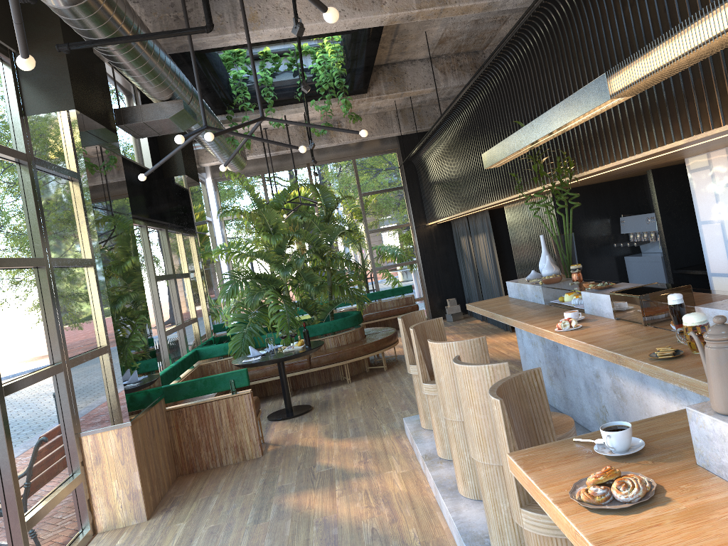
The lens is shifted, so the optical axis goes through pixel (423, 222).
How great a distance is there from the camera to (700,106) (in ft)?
12.0

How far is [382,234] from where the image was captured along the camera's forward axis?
535 inches

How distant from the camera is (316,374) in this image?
8956 mm

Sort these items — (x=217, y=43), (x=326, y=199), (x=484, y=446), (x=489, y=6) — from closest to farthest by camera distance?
(x=484, y=446) → (x=217, y=43) → (x=489, y=6) → (x=326, y=199)

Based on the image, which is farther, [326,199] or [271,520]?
[326,199]

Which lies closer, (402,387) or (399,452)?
(399,452)

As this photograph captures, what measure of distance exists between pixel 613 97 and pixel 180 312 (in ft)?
23.6

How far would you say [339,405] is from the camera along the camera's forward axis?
748cm

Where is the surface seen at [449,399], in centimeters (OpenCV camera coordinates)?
(16, 108, 383)

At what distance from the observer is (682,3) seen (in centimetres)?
368

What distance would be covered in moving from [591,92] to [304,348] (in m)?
5.03

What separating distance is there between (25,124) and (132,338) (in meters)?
1.92

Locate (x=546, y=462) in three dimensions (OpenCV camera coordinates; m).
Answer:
(0.36, 0.70, 1.83)

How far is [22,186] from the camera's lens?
190 inches

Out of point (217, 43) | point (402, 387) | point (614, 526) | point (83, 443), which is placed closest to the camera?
point (614, 526)

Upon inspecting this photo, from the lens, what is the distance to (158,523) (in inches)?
189

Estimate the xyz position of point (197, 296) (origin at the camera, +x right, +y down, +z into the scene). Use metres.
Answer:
(-3.18, 1.03, 8.87)

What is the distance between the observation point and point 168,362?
778cm

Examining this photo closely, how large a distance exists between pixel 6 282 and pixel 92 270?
26.5 inches

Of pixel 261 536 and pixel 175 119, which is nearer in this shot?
pixel 261 536

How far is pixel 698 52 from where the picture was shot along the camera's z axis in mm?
2674

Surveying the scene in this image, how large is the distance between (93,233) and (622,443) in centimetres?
452

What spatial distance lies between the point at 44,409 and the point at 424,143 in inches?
315
